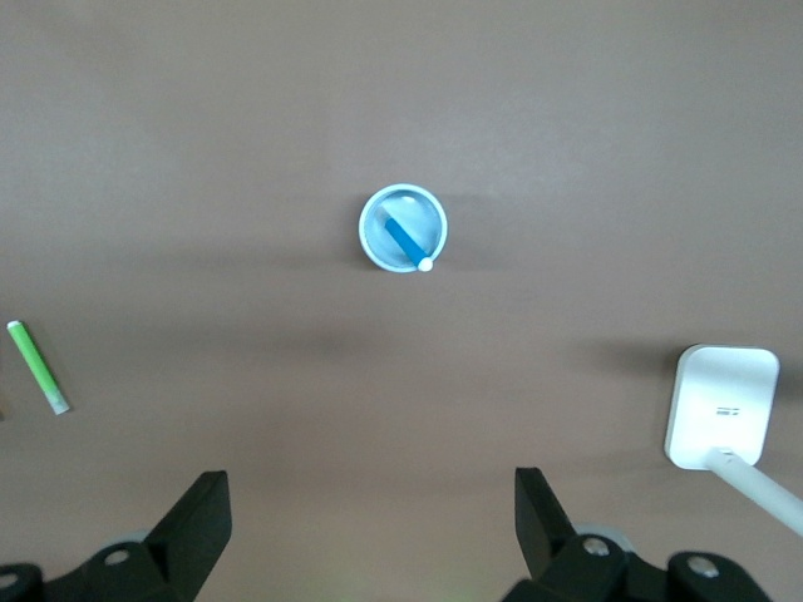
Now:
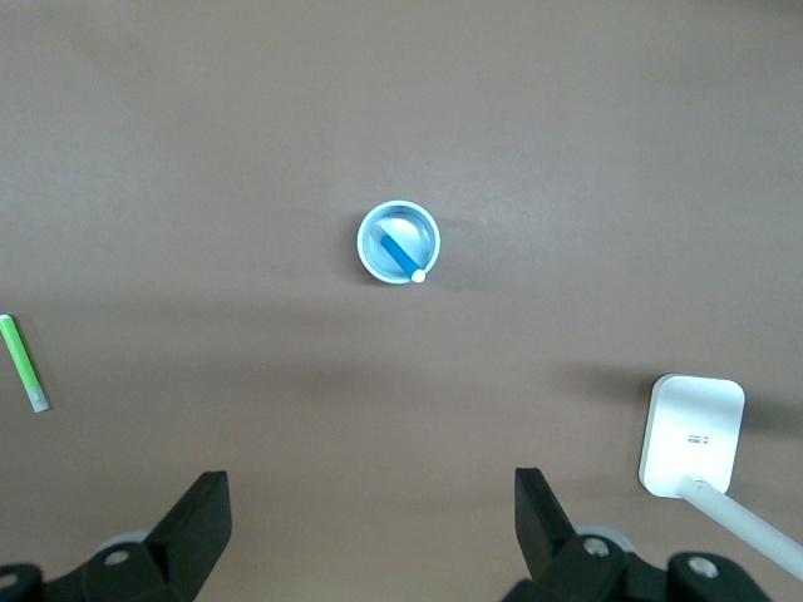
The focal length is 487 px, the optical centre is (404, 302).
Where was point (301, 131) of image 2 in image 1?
[293, 110]
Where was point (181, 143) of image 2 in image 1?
[168, 133]
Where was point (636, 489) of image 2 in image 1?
[662, 462]
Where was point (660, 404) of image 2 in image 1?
[687, 377]
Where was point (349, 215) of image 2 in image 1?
[350, 197]
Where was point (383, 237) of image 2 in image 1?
[387, 221]
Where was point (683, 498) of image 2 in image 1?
[710, 470]
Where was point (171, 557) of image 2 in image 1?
on the gripper
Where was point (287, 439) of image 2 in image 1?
[305, 428]
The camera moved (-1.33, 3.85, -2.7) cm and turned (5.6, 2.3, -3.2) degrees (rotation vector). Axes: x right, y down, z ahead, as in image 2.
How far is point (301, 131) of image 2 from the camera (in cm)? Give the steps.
In image 1: (293, 110)
Lens distortion: small
Corrected for the turn = (293, 110) rotated by (-5.6, -2.3, 3.2) degrees = (286, 155)
Parallax in y = 155 - 131 = 24 px
Pixels from centre = 155 - 302 = -147 px
Depth = (focal length · move down - pixels from centre · move ahead) / parallax = (487 · 3.85 - (-147) · (-2.7)) / 24 = (1874.95 - 396.9) / 24 = 1478.05 / 24 = 61.6 cm
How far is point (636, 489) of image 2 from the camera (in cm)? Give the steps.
In image 1: (662, 462)
Lens distortion: small
Corrected for the turn = (662, 462) rotated by (-5.6, -2.3, 3.2) degrees = (636, 527)
Parallax in y = 527 - 489 = 38 px
Pixels from centre = 527 - 302 = 225 px
Depth = (focal length · move down - pixels from centre · move ahead) / parallax = (487 · 3.85 - 225 · (-2.7)) / 38 = (1874.95 - (-607.5)) / 38 = 2482.45 / 38 = 65.3 cm
